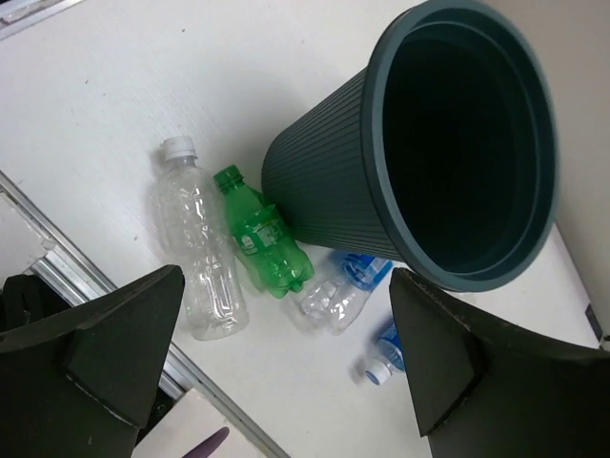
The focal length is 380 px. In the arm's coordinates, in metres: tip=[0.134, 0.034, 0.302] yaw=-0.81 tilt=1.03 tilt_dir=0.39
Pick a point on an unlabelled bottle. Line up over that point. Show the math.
Unlabelled bottle: pixel (200, 258)
Going straight down, the gripper lands at: (153, 256)
Gap right in the image ≈ 0.037 m
Gap up in the image ≈ -0.001 m
Image right, in the arm's axes = (cos(yaw), sin(yaw)) = (cos(-0.81), sin(-0.81)) = (0.689, -0.724)
Image up, in the arm's axes = (-sin(yaw), cos(yaw)) = (0.724, 0.689)
Move = gap right · image right + gap up · image up = 0.037 · (0.689, -0.724) + (-0.001) · (0.724, 0.689) = (0.025, -0.027) m
Target = tip + move = (0.134, 0.034) + (0.025, -0.027) = (0.159, 0.007) m
Distance to move = √(0.025² + (-0.027)²) = 0.037 m
Already lined up (within 0.02 m)? 0.037 ≥ 0.02, so no
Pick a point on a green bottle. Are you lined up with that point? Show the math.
Green bottle: pixel (259, 243)
Going straight down, the gripper lands at: (153, 256)
Gap right in the image ≈ 0.099 m
Gap up in the image ≈ 0.014 m
Image right, in the arm's axes = (cos(yaw), sin(yaw)) = (cos(-0.81), sin(-0.81)) = (0.689, -0.724)
Image up, in the arm's axes = (-sin(yaw), cos(yaw)) = (0.724, 0.689)
Move = gap right · image right + gap up · image up = 0.099 · (0.689, -0.724) + 0.014 · (0.724, 0.689) = (0.078, -0.062) m
Target = tip + move = (0.134, 0.034) + (0.078, -0.062) = (0.212, -0.028) m
Distance to move = √(0.078² + (-0.062)²) = 0.100 m
Lined up (within 0.02 m)? 0.100 ≥ 0.02, so no
